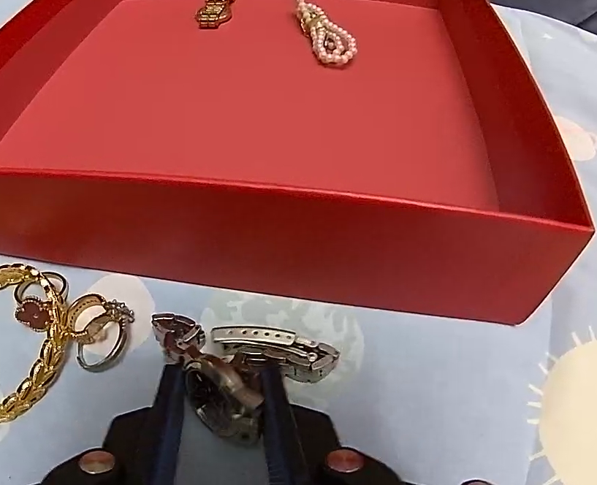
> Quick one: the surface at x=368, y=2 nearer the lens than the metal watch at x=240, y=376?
no
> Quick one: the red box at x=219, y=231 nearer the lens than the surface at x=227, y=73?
yes
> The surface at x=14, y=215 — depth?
12.3 cm
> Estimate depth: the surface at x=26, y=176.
10.6 cm
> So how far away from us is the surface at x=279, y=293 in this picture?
13.9 cm
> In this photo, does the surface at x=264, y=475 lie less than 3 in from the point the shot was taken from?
no
